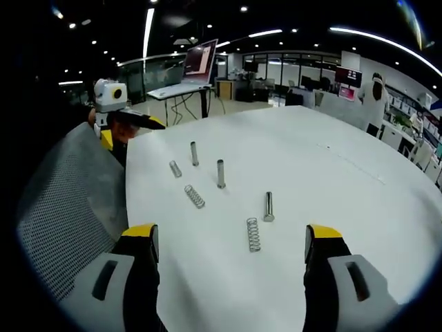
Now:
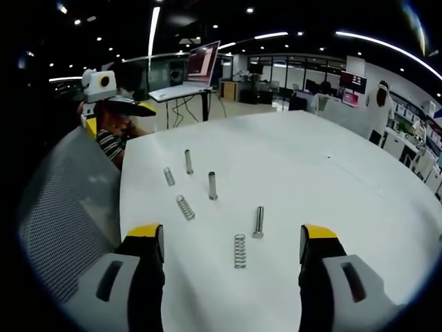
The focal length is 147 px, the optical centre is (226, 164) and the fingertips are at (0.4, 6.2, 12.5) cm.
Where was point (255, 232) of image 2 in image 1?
[267, 215]
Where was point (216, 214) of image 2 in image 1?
[225, 201]
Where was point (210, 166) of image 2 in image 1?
[215, 157]
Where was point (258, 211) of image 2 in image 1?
[267, 197]
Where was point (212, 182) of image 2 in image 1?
[220, 170]
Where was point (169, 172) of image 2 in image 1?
[175, 165]
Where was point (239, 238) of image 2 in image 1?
[251, 222]
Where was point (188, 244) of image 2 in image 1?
[199, 232]
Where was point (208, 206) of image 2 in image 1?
[217, 194]
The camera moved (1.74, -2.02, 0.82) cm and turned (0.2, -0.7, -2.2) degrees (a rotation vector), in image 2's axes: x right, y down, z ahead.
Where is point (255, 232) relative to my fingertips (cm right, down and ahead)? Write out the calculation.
In image 1: (267, 215)
Lens distortion: too large to triangulate
Depth by eye ≈ 20.3 cm
Right of the camera ≈ 4.5 cm
Down from the camera ≈ 10.3 cm
Offset = (right, down, depth) − fingertips = (4.5, 10.3, 20.3) − (0.4, 6.2, 12.5) = (4.1, 4.1, 7.8) cm
Between the fingers? no
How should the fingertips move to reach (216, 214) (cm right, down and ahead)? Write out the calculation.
In image 1: (225, 201)
Lens distortion: too large to triangulate
Depth by eye ≈ 24.3 cm
Right of the camera ≈ -1.7 cm
Down from the camera ≈ 8.5 cm
Offset = (right, down, depth) − fingertips = (-1.7, 8.5, 24.3) − (0.4, 6.2, 12.5) = (-2.1, 2.3, 11.8) cm
Between the fingers? no
